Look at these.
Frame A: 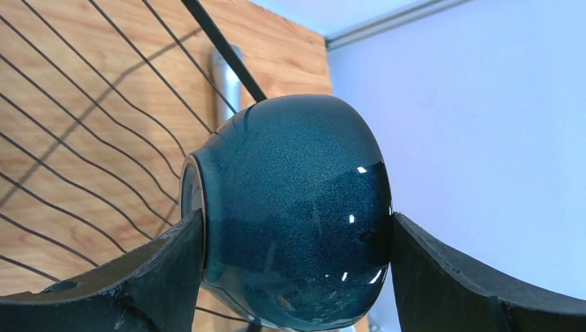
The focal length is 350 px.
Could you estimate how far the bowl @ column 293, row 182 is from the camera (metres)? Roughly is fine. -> 0.13 m
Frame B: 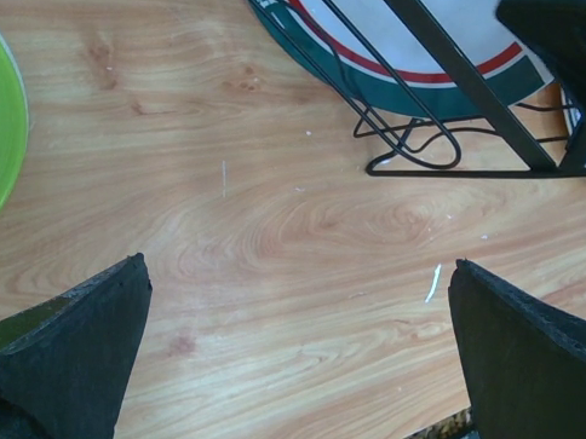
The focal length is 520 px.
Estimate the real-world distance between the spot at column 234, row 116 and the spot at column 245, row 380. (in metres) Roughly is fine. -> 0.17 m
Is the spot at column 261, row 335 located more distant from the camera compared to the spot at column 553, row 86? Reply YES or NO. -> NO
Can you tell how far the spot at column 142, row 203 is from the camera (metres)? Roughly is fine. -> 0.30 m
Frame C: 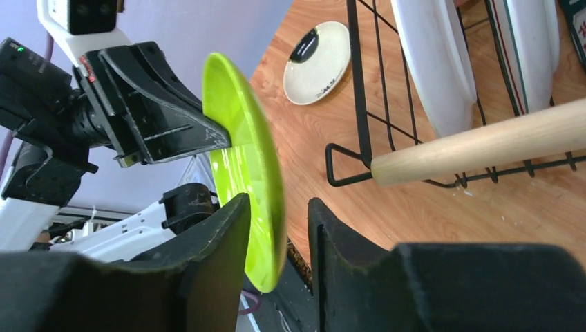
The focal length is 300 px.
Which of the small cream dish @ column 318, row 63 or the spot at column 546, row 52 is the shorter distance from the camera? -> the spot at column 546, row 52
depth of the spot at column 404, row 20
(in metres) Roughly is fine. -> 0.19 m
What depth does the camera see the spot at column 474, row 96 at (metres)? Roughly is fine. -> 0.24 m
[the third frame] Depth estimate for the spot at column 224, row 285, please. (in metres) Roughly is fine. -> 0.10 m
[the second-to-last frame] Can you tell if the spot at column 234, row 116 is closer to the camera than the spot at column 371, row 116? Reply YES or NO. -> YES
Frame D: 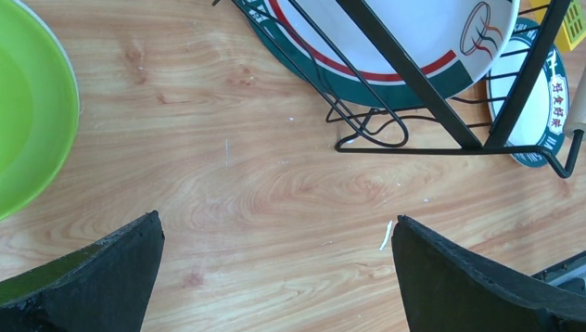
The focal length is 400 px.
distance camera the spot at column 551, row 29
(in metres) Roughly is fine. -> 0.32 m
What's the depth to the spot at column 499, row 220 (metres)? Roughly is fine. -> 0.53 m
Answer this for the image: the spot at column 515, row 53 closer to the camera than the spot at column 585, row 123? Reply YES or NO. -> NO
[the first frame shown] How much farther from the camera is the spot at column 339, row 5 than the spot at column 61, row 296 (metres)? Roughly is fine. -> 0.65 m
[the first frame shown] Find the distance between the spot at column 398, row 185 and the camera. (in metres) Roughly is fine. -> 0.83 m
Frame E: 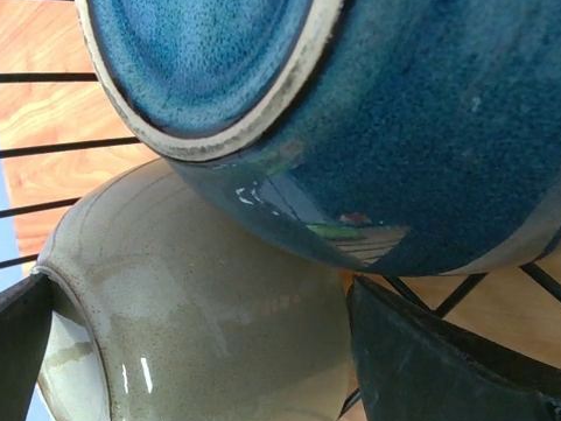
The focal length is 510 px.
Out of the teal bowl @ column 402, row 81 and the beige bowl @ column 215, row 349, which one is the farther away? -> the beige bowl
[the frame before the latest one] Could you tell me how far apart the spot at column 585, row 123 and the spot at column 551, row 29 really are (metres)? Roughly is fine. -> 0.11 m
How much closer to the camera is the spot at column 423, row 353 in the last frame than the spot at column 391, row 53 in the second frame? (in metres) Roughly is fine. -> 0.22 m
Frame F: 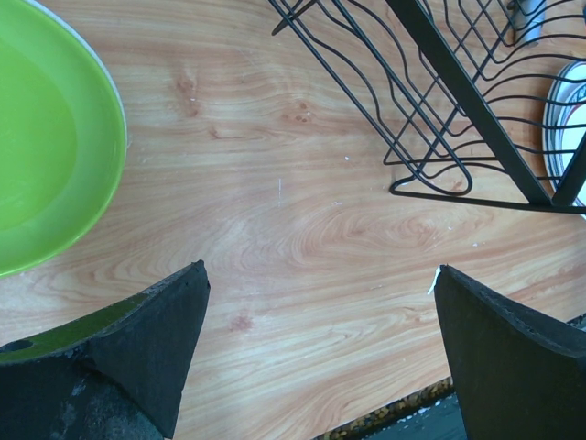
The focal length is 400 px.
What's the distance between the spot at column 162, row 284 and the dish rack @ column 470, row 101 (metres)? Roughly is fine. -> 0.17 m
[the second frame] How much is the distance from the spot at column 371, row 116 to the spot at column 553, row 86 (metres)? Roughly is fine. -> 0.23 m
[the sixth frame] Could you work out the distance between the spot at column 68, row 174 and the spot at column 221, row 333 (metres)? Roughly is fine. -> 0.15 m
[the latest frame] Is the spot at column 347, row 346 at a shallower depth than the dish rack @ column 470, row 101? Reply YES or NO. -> NO
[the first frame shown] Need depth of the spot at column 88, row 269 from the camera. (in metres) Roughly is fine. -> 0.35 m
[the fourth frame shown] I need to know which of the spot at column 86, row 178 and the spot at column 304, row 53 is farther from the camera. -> the spot at column 304, row 53
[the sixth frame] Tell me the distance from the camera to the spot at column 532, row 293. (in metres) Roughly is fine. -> 0.48 m
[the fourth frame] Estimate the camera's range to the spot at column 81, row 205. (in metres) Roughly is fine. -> 0.27 m
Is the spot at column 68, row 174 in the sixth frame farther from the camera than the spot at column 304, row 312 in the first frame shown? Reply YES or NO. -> YES
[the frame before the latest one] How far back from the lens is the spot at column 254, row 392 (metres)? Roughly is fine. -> 0.12 m
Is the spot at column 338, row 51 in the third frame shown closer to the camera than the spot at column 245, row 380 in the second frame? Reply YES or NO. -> NO
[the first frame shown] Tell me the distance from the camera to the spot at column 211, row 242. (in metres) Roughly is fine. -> 0.14 m
